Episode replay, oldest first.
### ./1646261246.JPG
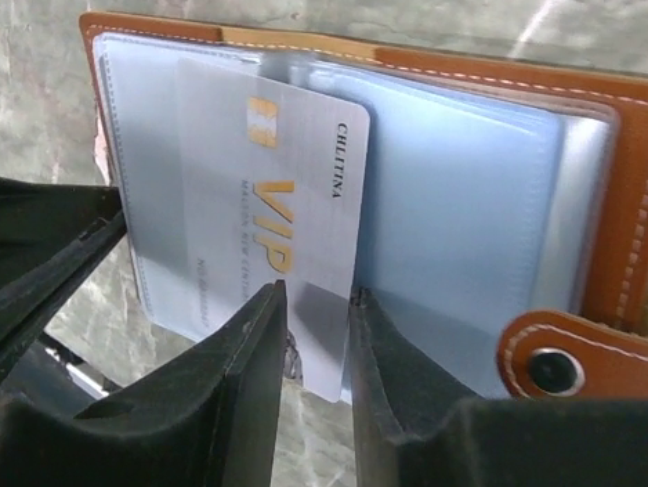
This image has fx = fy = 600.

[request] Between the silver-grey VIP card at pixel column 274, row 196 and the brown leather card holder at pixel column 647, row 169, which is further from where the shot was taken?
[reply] The silver-grey VIP card
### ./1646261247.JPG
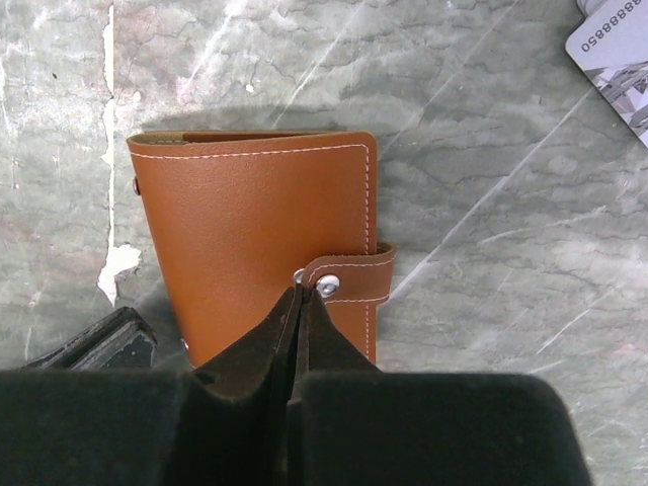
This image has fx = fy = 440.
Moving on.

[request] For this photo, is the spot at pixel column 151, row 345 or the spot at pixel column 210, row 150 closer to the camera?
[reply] The spot at pixel column 210, row 150
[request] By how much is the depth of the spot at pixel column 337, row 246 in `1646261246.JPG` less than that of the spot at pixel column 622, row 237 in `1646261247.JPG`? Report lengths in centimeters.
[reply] 2.8 cm
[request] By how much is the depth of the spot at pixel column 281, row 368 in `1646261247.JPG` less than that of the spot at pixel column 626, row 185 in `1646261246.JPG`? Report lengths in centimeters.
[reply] 2.3 cm
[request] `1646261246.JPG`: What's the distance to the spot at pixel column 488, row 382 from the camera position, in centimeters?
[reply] 13.4 cm
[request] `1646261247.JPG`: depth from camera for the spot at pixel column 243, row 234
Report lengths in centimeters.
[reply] 14.4 cm
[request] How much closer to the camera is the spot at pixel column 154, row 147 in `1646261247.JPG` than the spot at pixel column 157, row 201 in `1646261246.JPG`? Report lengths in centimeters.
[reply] 4.2 cm
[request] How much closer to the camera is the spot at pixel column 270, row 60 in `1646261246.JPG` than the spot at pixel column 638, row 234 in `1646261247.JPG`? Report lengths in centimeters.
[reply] 3.7 cm
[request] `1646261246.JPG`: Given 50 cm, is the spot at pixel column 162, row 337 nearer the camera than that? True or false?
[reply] True
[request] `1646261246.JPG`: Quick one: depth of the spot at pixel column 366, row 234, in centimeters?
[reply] 13.8 cm
